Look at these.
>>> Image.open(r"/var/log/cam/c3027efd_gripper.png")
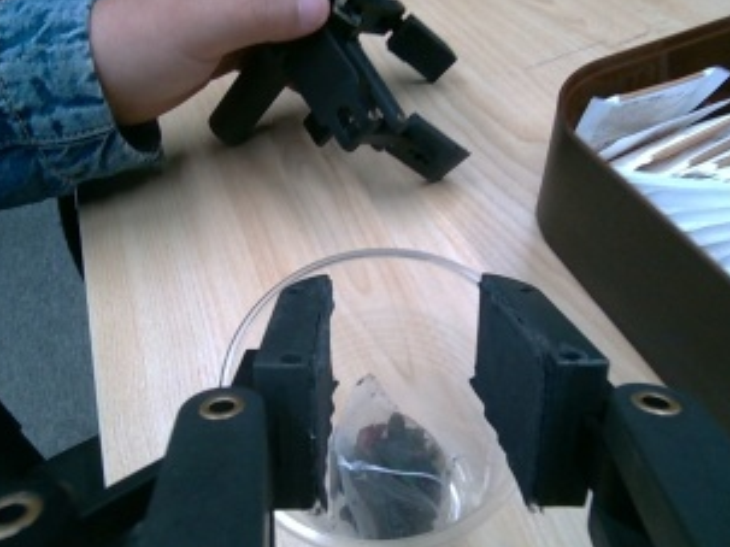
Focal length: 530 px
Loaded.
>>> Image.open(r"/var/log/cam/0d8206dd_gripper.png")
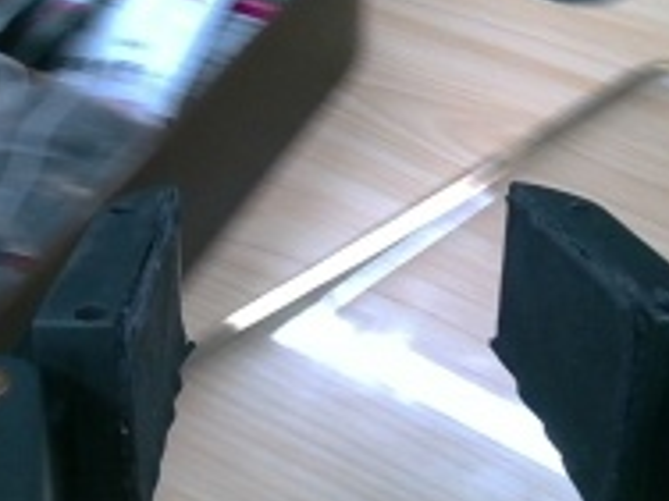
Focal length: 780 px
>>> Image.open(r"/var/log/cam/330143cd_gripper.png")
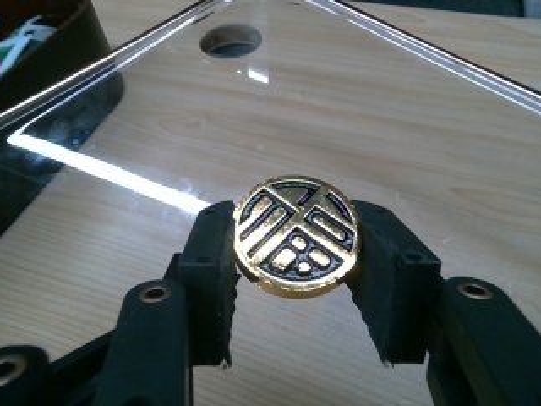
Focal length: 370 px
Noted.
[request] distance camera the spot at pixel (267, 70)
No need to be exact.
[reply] 0.27 m.
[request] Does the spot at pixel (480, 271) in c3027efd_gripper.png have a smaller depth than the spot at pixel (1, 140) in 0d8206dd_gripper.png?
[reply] No.
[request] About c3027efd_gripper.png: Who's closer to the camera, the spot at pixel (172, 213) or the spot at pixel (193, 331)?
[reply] The spot at pixel (193, 331).
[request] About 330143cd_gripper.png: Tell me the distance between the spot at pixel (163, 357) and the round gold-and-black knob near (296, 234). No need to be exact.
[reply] 0.04 m.
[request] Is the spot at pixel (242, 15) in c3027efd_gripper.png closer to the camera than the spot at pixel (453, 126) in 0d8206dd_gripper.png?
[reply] Yes.
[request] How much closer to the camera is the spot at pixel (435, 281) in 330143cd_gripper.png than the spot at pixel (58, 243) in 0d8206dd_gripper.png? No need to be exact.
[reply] 0.09 m.
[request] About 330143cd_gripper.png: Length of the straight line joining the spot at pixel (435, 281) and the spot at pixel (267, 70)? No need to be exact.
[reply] 0.23 m.
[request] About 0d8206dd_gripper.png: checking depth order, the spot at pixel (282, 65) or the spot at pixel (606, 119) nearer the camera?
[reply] The spot at pixel (282, 65).
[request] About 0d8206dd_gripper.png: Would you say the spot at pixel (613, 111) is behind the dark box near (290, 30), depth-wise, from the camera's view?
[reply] Yes.
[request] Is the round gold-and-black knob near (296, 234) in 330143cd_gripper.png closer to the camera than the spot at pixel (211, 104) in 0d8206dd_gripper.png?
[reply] Yes.
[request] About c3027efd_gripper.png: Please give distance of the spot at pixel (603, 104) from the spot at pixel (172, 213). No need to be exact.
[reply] 0.22 m.
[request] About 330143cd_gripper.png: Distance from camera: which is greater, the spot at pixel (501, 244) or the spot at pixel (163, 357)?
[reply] The spot at pixel (501, 244).
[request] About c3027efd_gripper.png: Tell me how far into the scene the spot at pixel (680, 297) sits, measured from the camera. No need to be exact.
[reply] 0.17 m.
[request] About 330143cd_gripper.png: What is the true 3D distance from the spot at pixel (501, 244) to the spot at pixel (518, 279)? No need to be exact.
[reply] 0.02 m.
